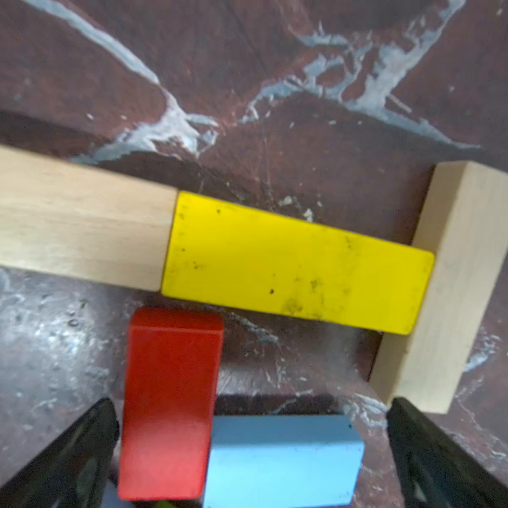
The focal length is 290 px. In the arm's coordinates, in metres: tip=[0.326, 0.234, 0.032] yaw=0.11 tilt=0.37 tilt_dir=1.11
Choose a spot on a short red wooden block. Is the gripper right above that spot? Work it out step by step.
Short red wooden block: at (169, 405)
Where the gripper would land: (243, 377)
Offset right in the image ≈ -0.027 m
Offset up in the image ≈ 0.003 m
Image right, in the arm's axes = (cos(yaw), sin(yaw)) = (cos(0.11), sin(0.11)) = (0.994, 0.110)
Image up, in the arm's axes = (-sin(yaw), cos(yaw)) = (-0.110, 0.994)
Move = offset right × image right + offset up × image up = -0.027 × (0.994, 0.110) + 0.003 × (-0.110, 0.994) = (-0.027, 0.000) m
Target = tip + move = (0.326, 0.234) + (-0.027, 0.000) = (0.299, 0.234) m
Length of the move = √((-0.027)² + 0.000²) = 0.027 m
Lined up (within 0.02 m)? 0.027 ≥ 0.02, so no
